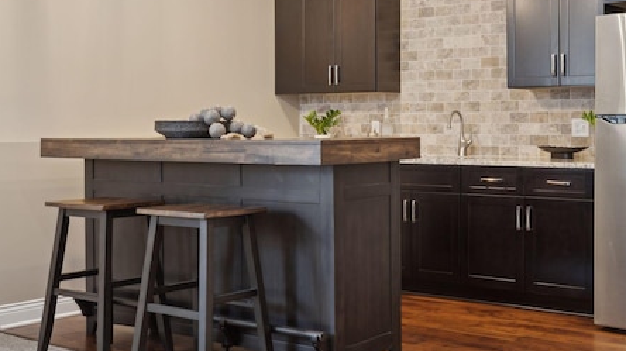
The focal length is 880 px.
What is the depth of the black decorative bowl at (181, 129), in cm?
412.1
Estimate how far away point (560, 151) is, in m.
5.52
